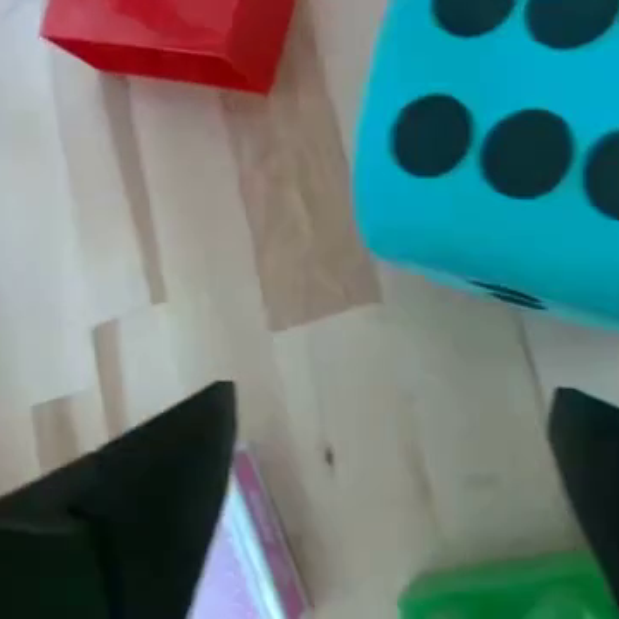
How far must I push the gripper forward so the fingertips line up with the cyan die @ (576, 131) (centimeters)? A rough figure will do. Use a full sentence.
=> Ignoring sideways offset, the cyan die @ (576, 131) is ahead of the fingertips along the tool axis by 1 centimeter.
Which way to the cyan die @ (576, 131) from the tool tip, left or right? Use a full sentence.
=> Horizontally, the cyan die @ (576, 131) is offset from the gripper to the right.
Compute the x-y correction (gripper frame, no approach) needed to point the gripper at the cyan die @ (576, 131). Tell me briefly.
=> Go 32 mm to the right and 51 mm up.
